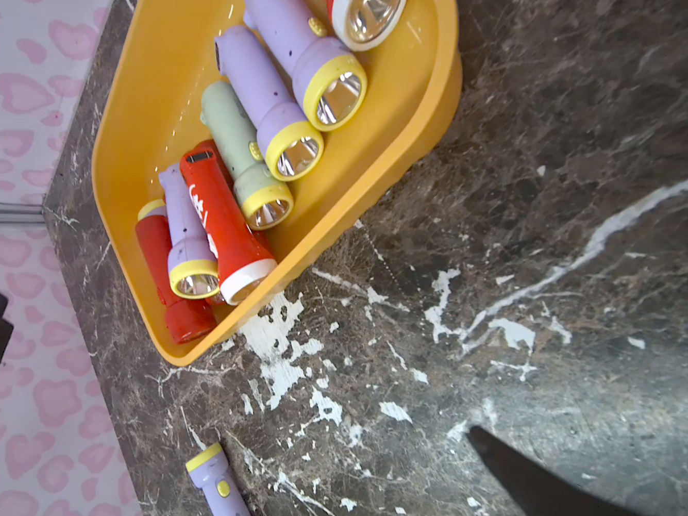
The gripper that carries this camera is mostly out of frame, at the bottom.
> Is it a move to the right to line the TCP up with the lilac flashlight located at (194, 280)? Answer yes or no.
no
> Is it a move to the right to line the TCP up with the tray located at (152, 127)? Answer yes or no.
no
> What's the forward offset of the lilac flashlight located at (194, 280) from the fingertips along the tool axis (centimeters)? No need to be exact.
23 centimeters along the approach axis.
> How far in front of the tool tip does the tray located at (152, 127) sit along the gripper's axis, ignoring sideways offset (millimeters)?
345 millimeters forward.
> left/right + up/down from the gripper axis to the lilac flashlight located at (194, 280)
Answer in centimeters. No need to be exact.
It's 10 centimeters left and 3 centimeters down in the gripper's frame.
